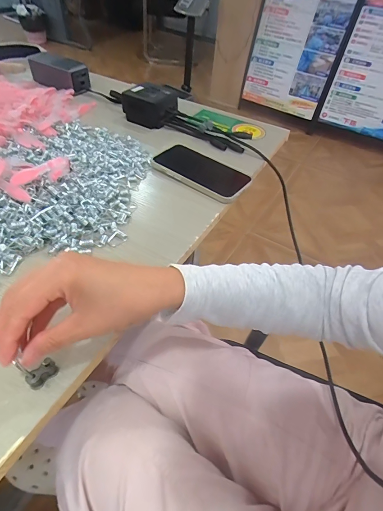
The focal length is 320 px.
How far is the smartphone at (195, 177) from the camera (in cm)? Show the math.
Edges: (158, 154), (242, 192)
Actual size across the view ≈ 14.0 cm
Apparent size = √((242 - 158)² + (192 - 154)²) = 92 px
Depth = focal length × actual size / apparent size = 320 × 14.0 / 92 = 48.7 cm
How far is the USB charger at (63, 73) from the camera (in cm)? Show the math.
Edges: (28, 63), (90, 80)
Actual size across the view ≈ 13.7 cm
Apparent size = √((90 - 28)² + (80 - 63)²) = 64 px
Depth = focal length × actual size / apparent size = 320 × 13.7 / 64 = 68.5 cm
